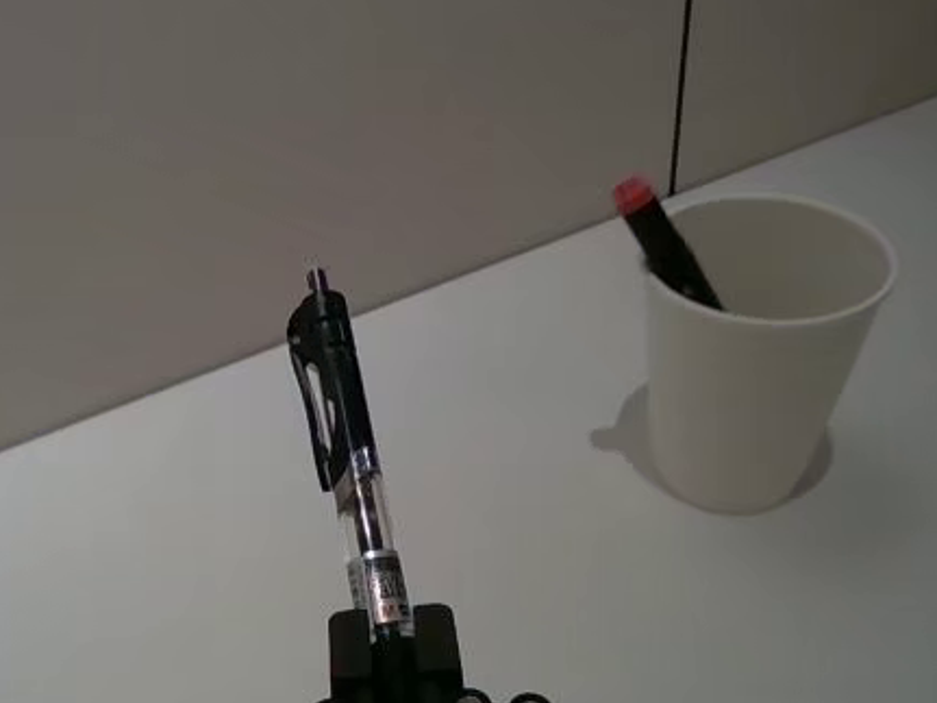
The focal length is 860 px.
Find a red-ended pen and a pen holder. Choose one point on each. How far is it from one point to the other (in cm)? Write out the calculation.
Red-ended pen: at (670, 260), depth ≈ 30.6 cm
Pen holder: at (748, 379), depth ≈ 30.5 cm
Offset across the image ≈ 5.1 cm
Depth offset = 30.6 − 30.5 = 0.1 cm
Straight-line distance = √(offset across the image² + depth offset²) = √(5.1² + 0.1²) = 5.1 cm
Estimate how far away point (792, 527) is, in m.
0.354
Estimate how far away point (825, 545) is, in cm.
34.6
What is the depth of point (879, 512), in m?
0.355
